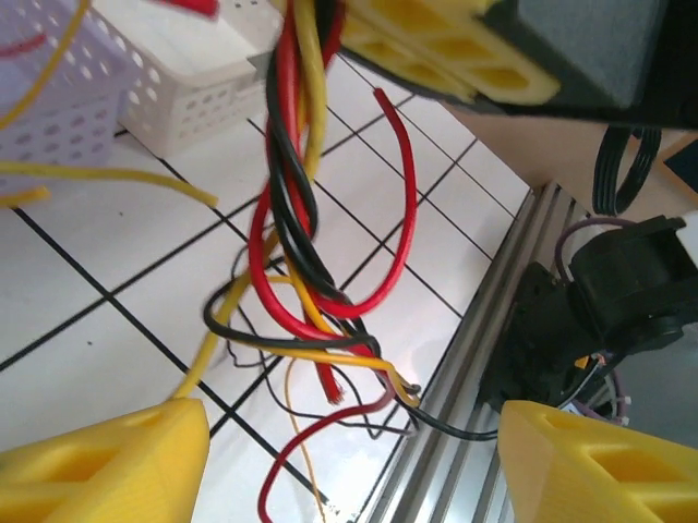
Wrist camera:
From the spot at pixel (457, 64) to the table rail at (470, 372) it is 32.1 cm.
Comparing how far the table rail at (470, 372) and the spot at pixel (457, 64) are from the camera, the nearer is the spot at pixel (457, 64).
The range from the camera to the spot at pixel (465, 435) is 31.9 cm.
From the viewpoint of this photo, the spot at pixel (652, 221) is 30.9 cm away.
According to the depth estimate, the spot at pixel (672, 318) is 29.3 cm from the camera.
